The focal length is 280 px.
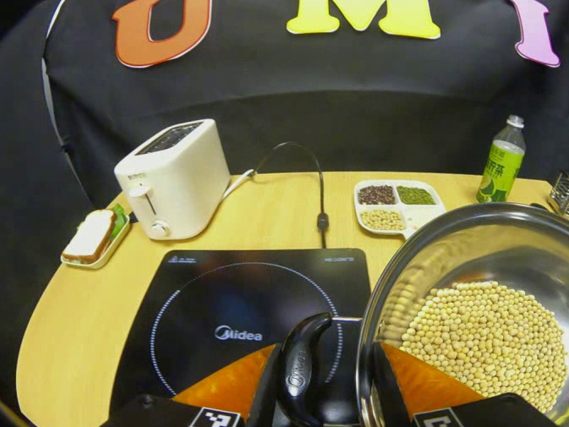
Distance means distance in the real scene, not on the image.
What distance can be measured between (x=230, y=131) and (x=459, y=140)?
55.5 centimetres

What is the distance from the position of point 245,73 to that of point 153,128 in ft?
0.886

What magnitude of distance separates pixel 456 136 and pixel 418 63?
0.750 feet

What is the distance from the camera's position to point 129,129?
590 mm

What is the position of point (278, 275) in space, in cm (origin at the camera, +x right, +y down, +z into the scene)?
(-0.8, 7.5, 28.6)

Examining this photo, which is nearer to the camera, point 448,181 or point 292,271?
point 292,271

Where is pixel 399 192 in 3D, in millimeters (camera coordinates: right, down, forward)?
(200, -45, 443)

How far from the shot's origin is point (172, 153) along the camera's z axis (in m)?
0.355

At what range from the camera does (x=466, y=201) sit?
1.346ft

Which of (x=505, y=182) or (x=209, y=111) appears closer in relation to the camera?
(x=505, y=182)

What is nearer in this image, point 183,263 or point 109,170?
point 183,263

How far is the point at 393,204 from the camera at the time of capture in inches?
16.44

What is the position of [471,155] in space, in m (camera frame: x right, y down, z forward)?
(0.473, -0.186, 0.565)

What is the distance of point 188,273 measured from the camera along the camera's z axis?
302 millimetres

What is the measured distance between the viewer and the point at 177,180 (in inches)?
14.33

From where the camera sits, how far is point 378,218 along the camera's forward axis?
1.285ft

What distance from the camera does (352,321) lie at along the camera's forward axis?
0.714 feet

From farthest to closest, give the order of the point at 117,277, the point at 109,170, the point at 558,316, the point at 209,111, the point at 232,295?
the point at 109,170 → the point at 209,111 → the point at 117,277 → the point at 232,295 → the point at 558,316

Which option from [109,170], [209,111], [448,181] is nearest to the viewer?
[448,181]

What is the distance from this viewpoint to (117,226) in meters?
0.443

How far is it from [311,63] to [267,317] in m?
0.536

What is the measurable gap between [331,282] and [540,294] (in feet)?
0.704

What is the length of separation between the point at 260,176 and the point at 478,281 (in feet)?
1.586
